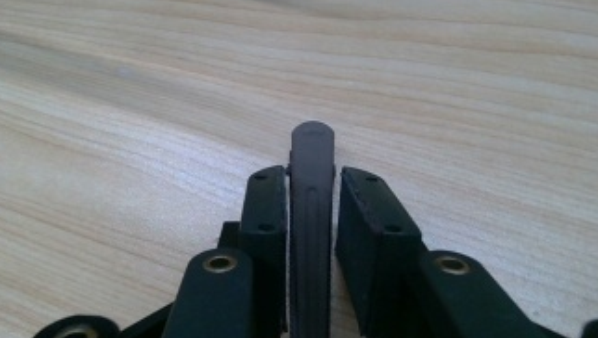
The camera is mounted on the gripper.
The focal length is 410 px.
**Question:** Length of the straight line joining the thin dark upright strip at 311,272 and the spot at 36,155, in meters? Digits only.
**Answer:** 0.099

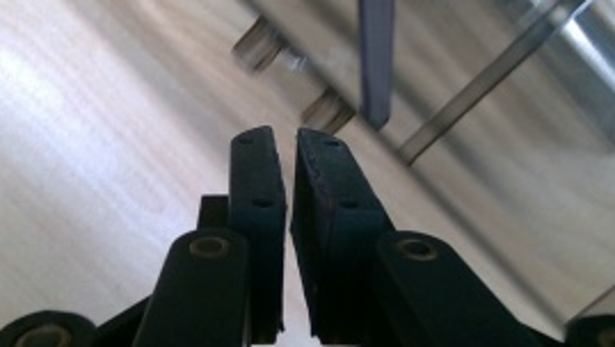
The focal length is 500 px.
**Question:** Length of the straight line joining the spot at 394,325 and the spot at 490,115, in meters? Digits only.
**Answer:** 0.170

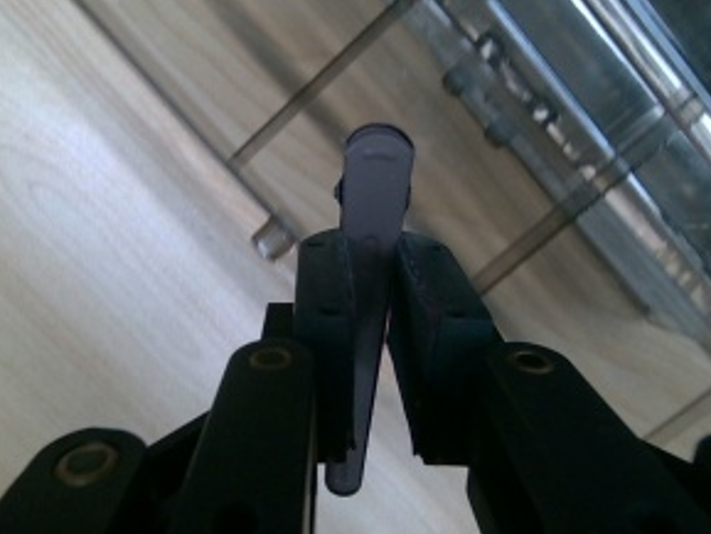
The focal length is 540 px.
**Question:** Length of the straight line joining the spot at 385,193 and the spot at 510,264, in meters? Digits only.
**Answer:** 0.152

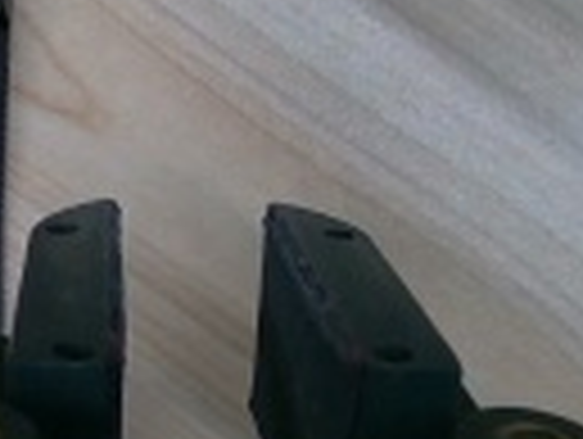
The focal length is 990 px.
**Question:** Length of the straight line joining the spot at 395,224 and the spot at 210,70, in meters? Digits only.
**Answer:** 0.031

